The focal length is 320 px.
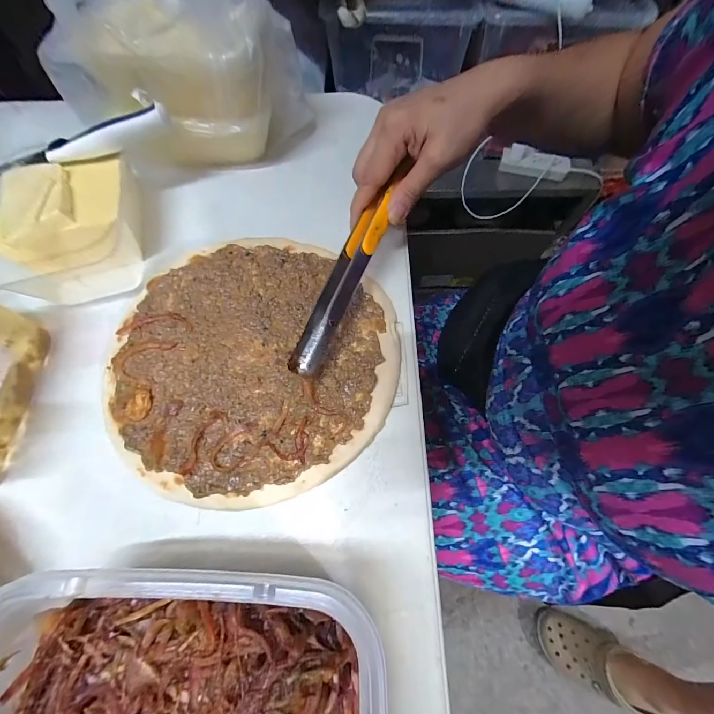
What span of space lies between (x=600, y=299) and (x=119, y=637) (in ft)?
1.166

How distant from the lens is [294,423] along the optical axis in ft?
0.809

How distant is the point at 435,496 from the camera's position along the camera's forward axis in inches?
14.98

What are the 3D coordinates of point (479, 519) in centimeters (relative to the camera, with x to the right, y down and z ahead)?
(13.8, 18.2, 36.2)

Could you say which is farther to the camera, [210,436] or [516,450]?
[516,450]

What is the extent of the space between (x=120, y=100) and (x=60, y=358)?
0.795 ft

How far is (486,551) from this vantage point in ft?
1.178

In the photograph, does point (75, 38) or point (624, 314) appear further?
point (75, 38)

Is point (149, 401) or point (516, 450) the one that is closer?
point (149, 401)

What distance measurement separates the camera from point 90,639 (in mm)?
179

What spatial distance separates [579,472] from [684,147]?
0.697 feet

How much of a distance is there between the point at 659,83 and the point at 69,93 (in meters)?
0.465

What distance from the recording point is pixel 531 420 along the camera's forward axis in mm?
302

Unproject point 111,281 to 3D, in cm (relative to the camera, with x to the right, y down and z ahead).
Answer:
(-23.2, -7.2, 30.9)

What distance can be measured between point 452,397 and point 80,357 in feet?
1.289

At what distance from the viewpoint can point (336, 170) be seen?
0.394 meters

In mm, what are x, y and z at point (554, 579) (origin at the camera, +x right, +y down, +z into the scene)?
(215, 241, 349)

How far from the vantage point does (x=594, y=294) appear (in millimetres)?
227

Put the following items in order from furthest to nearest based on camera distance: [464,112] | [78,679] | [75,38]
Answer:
1. [75,38]
2. [464,112]
3. [78,679]

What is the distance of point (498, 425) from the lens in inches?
13.52

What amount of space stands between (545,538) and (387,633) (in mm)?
238

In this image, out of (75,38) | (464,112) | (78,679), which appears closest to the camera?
(78,679)

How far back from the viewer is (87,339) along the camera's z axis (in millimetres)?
292
